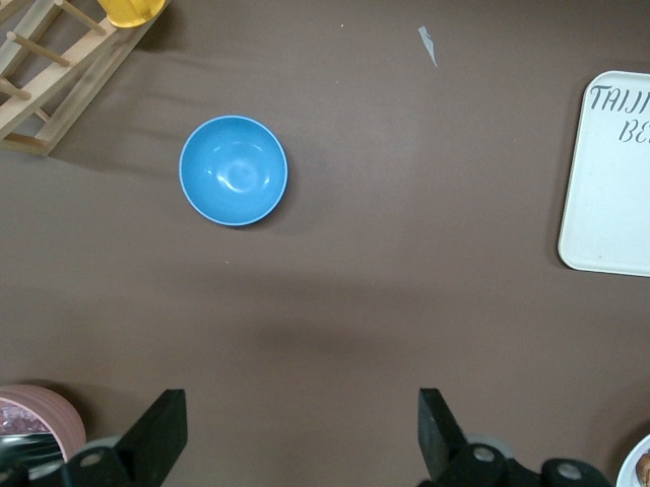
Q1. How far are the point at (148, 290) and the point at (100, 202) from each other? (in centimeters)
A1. about 14.0 cm

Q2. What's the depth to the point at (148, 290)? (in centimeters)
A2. about 55.8 cm

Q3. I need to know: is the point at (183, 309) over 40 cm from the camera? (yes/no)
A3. yes

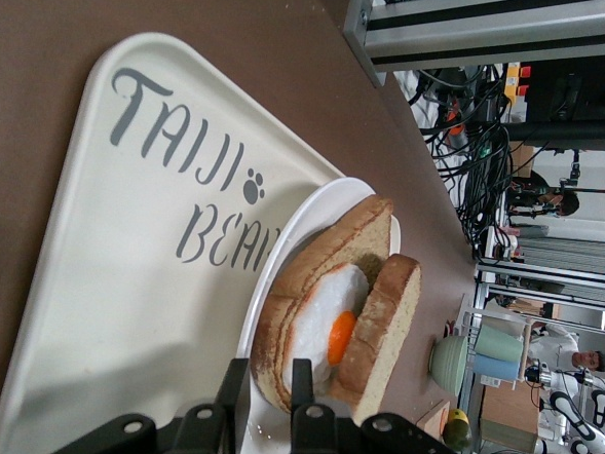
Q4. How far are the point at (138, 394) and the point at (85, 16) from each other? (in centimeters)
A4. about 14.8 cm

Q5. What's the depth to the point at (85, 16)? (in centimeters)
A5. about 13.5 cm

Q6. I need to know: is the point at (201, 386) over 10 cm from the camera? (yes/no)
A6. yes

